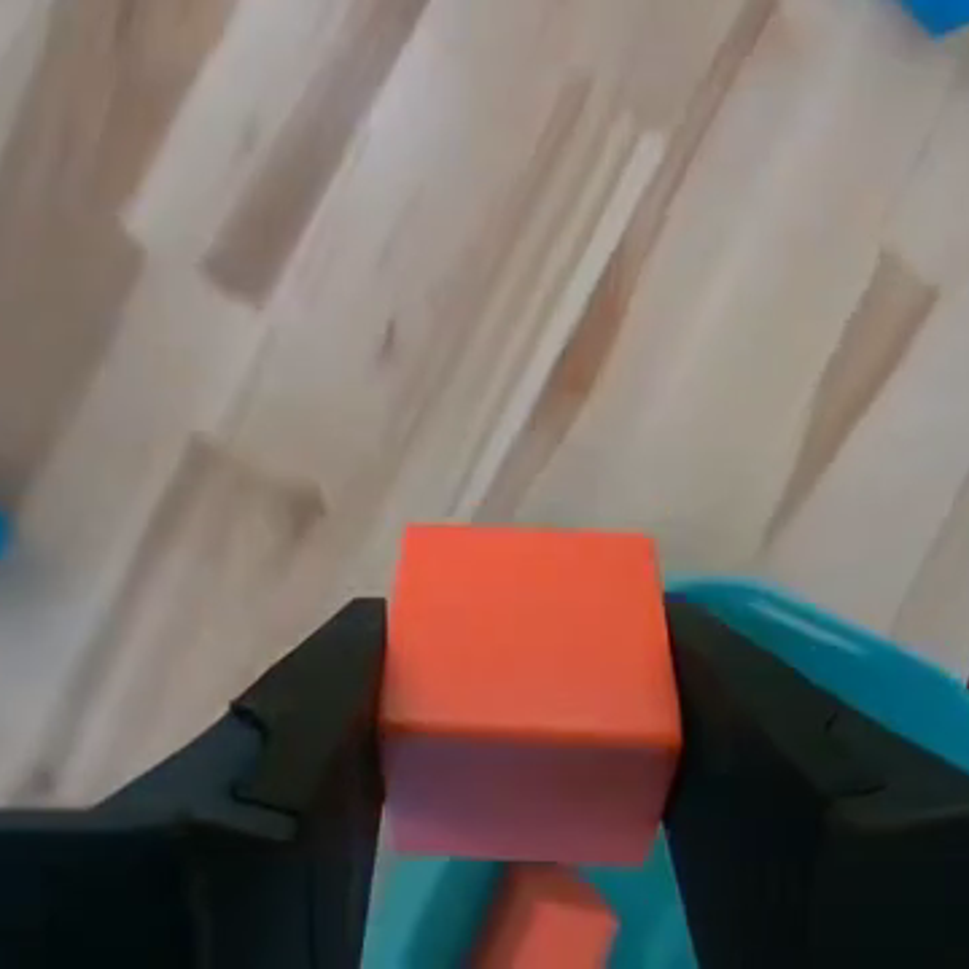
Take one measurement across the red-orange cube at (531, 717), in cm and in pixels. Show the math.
Actual size ≈ 3.8 cm
Edge pixels: (526, 858), (538, 530)
Size in the image = √((538 − 526)² + (858 − 530)²) = 328 px
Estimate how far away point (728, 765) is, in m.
0.07
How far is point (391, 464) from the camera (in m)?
0.27
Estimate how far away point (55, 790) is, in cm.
25.1
